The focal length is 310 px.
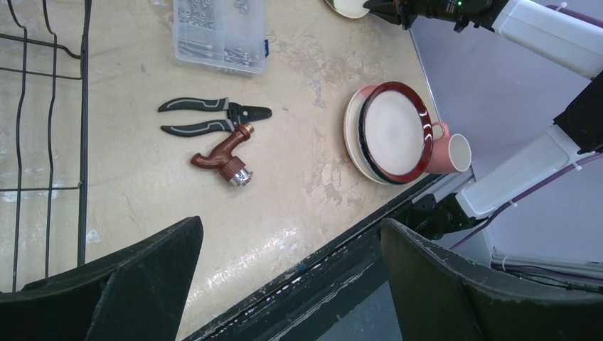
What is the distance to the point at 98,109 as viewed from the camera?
0.396m

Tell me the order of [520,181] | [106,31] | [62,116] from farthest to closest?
[520,181] > [106,31] > [62,116]

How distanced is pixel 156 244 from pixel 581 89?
31.11 inches

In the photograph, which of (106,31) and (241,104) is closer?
(106,31)

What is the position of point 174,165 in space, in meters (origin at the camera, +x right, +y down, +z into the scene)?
(-0.188, -0.010, 0.439)

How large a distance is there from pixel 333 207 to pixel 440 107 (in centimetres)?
47.8

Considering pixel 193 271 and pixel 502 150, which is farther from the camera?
pixel 502 150

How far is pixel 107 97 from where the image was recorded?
1.323 ft

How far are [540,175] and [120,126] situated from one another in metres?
0.602

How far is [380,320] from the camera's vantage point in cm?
60.7

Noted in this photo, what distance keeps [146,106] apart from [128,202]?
0.135m

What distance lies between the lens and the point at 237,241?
1.566ft

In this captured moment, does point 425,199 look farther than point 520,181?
Yes

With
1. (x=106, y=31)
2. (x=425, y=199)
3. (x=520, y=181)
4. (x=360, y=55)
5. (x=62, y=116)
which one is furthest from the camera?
(x=425, y=199)

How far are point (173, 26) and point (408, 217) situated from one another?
21.90 inches

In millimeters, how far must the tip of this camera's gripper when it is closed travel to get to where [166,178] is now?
341

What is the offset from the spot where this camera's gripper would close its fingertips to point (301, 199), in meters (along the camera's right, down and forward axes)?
(0.000, 0.024, 0.400)

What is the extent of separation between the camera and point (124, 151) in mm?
407

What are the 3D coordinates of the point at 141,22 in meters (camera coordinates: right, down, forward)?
(-0.235, -0.214, 0.435)

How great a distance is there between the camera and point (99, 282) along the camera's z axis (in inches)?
2.94

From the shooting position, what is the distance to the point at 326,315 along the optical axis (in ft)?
1.780

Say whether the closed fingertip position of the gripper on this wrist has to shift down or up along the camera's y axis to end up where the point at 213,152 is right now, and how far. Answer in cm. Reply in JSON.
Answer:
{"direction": "up", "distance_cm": 5.3}

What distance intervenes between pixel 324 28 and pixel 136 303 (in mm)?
630

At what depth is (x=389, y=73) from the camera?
710 mm

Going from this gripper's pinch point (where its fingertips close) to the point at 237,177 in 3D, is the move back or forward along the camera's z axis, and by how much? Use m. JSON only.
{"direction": "forward", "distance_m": 0.304}

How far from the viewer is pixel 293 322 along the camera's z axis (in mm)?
508

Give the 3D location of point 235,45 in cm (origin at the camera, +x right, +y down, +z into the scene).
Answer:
(-11.0, -19.9, 48.2)
